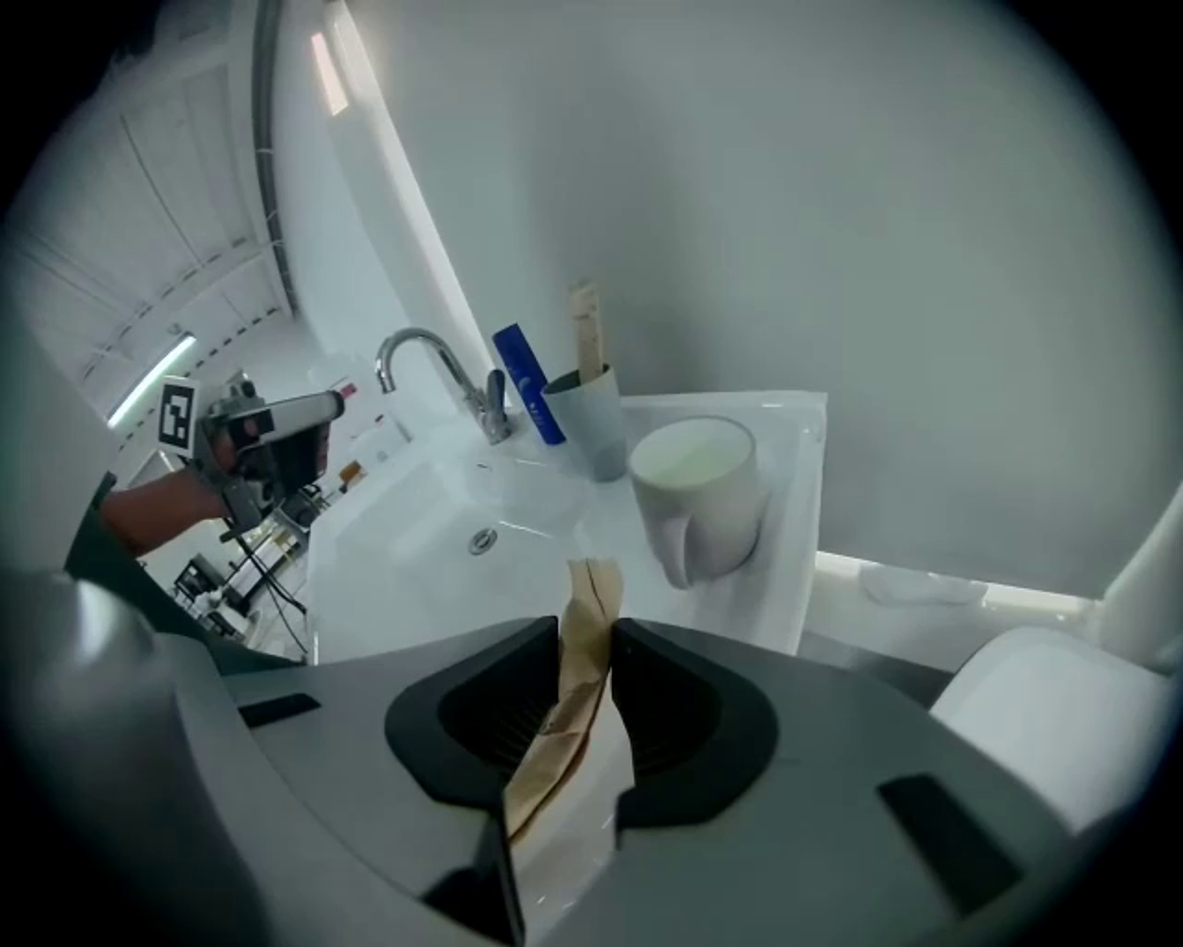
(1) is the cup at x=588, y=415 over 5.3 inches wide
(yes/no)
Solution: no
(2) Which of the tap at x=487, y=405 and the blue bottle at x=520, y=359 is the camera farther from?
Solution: The tap is the more distant one.
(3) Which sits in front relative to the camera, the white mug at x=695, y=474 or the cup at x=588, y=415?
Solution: The white mug is in front.
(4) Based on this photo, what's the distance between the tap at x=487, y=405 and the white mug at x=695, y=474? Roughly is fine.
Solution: ~17 inches
